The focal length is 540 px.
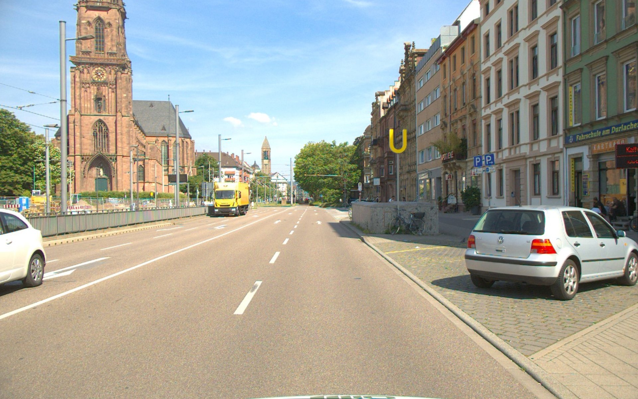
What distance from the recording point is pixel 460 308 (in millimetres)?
7514

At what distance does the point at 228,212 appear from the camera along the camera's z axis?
52.4m

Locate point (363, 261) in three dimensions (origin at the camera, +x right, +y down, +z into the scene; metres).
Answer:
(0.99, 1.55, 13.44)

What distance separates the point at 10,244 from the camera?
8.74 m

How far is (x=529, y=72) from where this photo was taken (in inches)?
1332

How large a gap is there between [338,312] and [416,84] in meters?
64.8

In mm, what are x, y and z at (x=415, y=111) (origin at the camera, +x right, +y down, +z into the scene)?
(11919, -10453, 69668)

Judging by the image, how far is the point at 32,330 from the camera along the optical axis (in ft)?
20.5

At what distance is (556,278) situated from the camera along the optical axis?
8.25 m

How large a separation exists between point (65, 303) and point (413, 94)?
67.9 meters

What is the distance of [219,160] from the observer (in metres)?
63.4

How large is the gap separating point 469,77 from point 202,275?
40.1m

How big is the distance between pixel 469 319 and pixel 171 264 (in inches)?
307

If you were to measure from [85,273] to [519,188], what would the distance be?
31.2 metres

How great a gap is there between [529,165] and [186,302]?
30.4 metres

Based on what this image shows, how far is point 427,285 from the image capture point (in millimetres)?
9538

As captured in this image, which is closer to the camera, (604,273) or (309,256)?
(604,273)

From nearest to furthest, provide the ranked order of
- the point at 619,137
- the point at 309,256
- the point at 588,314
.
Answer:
the point at 588,314 < the point at 309,256 < the point at 619,137

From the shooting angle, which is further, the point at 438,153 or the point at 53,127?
the point at 438,153

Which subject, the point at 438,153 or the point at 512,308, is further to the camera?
the point at 438,153

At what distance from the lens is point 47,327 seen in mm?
6359

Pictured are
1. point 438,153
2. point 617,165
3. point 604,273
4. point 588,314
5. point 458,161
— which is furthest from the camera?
point 438,153

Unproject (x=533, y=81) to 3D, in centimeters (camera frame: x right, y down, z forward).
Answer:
(1296, -675, 3315)
